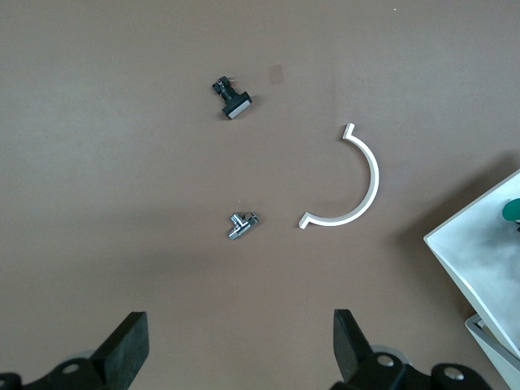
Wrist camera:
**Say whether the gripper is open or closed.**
Open

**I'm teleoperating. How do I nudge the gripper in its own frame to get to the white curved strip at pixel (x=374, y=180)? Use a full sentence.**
The hand-frame displacement from the fingertips to the white curved strip at pixel (x=374, y=180) is 7.8 inches right, 2.3 inches up and 14.8 inches forward.

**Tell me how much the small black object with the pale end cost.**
The photo can't show what it cost, so I can't tell.

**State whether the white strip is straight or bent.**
The white strip is bent into a curved arc.

